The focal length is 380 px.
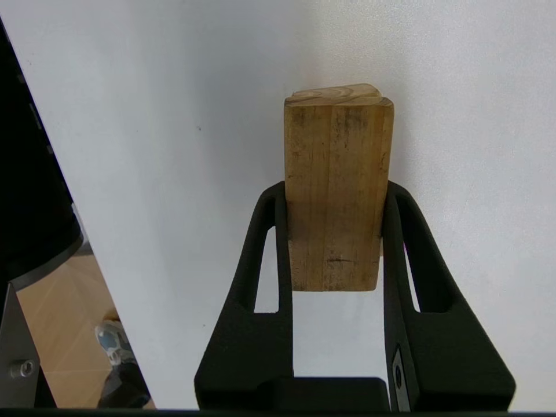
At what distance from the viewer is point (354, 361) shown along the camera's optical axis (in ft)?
0.711

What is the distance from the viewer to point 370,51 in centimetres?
15.0

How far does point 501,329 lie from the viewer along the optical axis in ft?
0.669

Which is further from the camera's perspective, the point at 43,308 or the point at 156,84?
the point at 43,308

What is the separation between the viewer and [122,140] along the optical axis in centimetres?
16.9

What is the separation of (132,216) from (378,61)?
133 millimetres

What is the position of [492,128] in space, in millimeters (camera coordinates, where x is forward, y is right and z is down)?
(160, 95, -35)

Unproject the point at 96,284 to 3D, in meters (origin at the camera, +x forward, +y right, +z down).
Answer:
(1.109, -0.528, 0.223)

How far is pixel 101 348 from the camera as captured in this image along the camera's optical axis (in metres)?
1.195

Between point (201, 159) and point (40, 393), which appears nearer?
point (201, 159)

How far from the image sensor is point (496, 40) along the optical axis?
0.482 ft

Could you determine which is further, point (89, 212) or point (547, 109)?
point (89, 212)

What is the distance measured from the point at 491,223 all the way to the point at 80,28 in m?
0.201

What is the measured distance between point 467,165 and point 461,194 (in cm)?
1.4

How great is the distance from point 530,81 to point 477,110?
24 millimetres

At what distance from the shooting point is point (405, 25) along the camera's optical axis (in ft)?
0.481

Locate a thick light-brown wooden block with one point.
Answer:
[337, 150]

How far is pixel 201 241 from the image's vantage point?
18.7 centimetres
